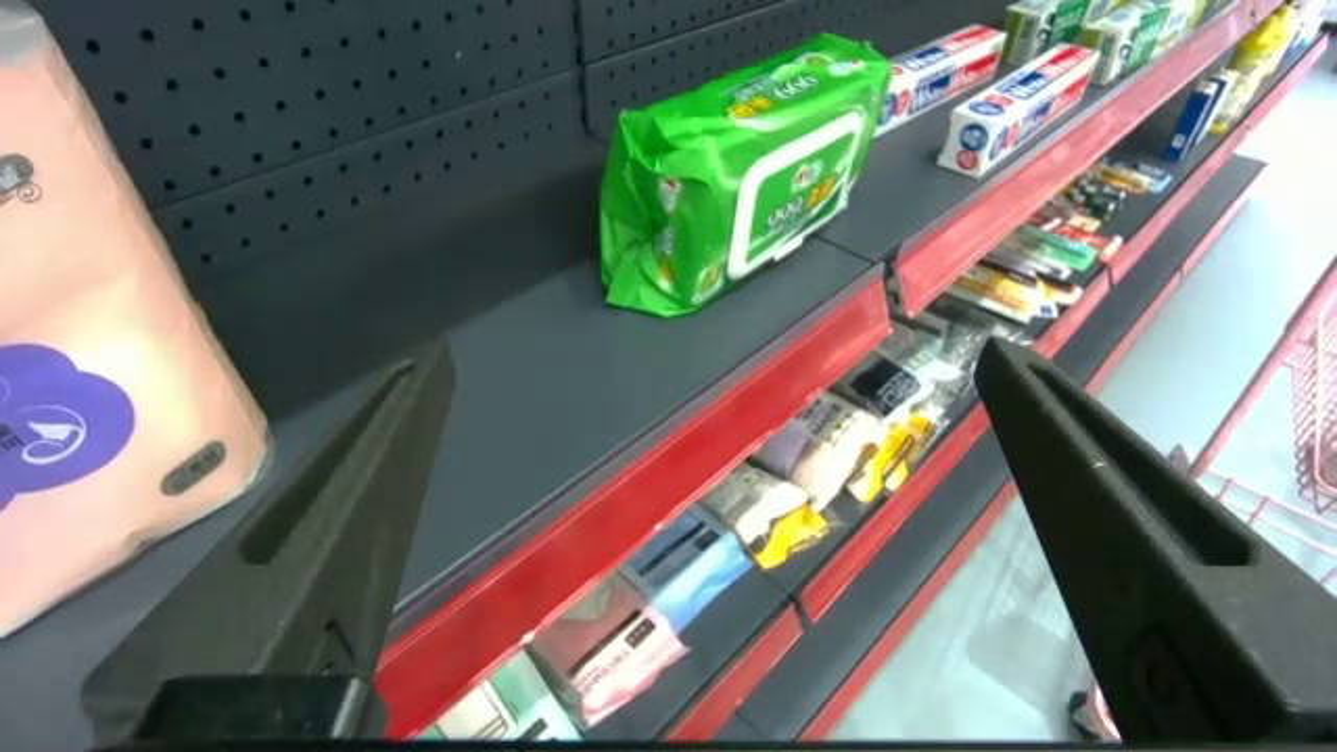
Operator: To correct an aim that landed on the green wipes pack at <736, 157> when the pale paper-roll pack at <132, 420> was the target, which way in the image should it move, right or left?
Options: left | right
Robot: left
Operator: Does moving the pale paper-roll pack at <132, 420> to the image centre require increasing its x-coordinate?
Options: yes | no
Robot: yes
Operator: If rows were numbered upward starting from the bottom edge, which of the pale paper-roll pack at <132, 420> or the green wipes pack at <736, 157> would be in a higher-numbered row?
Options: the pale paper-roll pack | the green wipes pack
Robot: the green wipes pack
